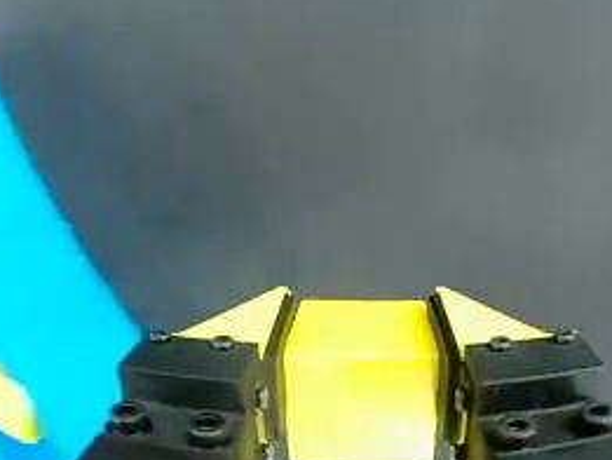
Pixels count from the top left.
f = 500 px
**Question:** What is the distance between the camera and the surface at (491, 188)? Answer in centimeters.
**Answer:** Seen from the camera, the surface at (491, 188) lies at a depth of 15.7 centimeters.

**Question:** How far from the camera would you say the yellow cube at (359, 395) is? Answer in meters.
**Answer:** The camera sees the yellow cube at (359, 395) at a depth of 0.101 meters.

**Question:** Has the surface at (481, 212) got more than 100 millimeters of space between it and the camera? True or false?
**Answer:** True

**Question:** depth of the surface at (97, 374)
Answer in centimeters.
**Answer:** From where the picture was taken, the surface at (97, 374) is about 15.4 centimeters away.

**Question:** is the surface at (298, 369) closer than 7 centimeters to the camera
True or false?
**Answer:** False

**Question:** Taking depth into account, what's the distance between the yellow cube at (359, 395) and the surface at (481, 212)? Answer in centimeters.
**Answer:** The vector from the yellow cube at (359, 395) to the surface at (481, 212) has a length of 8.5 centimeters.

